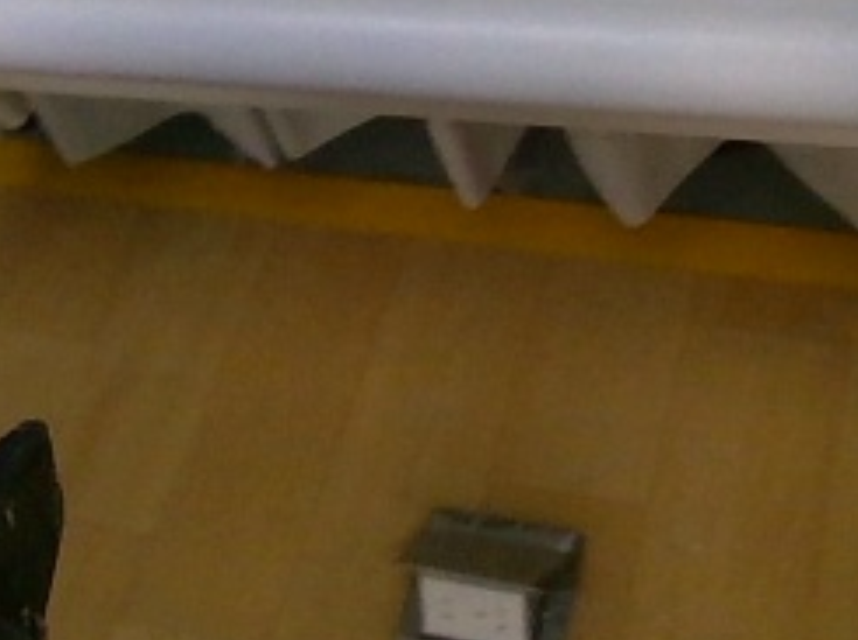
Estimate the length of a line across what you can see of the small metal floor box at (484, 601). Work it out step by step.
Real span ≈ 10.5 cm
Edges: (411, 588), (570, 617)
Apparent span = √((570 - 411)² + (617 - 588)²) = 162 px
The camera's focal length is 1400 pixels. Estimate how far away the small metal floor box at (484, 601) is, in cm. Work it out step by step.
Distance = focal length · real span / apparent span = 1400 · 10.5 / 162 = 90.7 cm
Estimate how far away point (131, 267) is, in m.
1.06
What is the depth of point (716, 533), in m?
0.92
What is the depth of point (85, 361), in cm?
102.6
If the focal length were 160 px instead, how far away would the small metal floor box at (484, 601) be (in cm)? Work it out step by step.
Distance = focal length · real span / apparent span = 160 · 10.5 / 162 = 10.4 cm
